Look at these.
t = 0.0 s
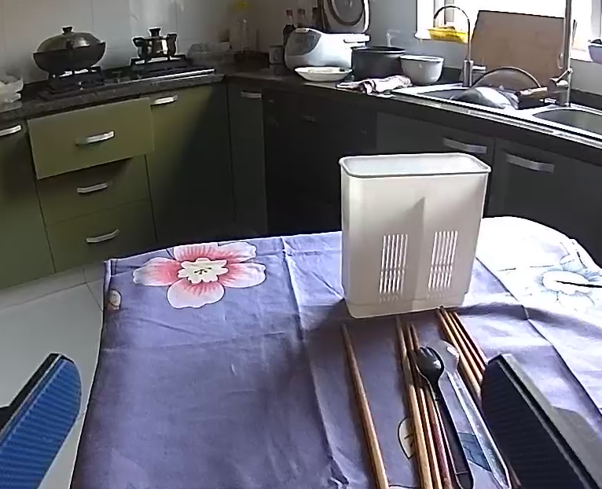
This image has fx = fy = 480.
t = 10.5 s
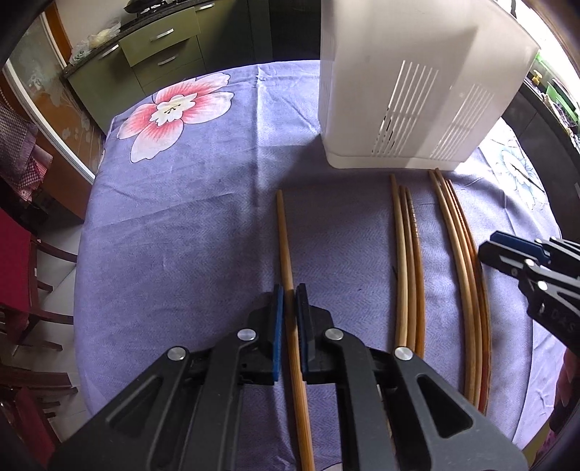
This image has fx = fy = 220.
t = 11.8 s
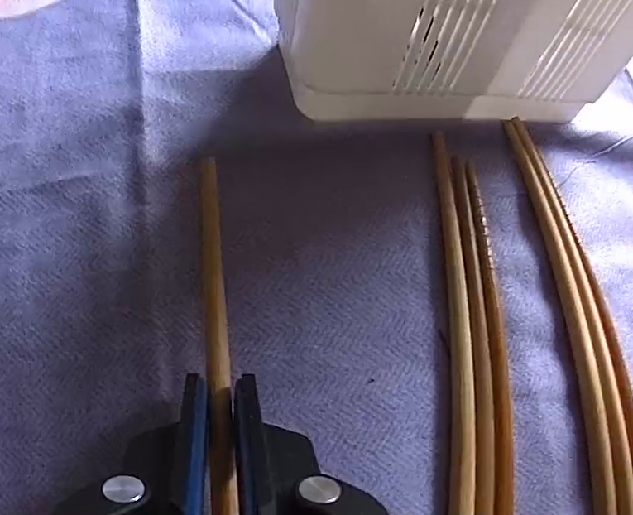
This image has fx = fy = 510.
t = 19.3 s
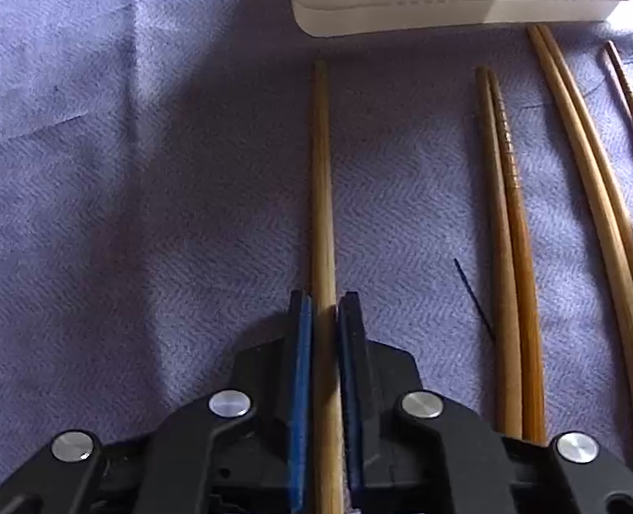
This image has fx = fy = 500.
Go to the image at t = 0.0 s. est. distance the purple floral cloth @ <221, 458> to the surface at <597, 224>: 92.7 centimetres
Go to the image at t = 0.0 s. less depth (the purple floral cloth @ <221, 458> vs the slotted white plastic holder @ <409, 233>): The purple floral cloth
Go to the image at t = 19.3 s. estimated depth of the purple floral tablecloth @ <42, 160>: 14.0 centimetres
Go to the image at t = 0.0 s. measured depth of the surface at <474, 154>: 113.3 centimetres
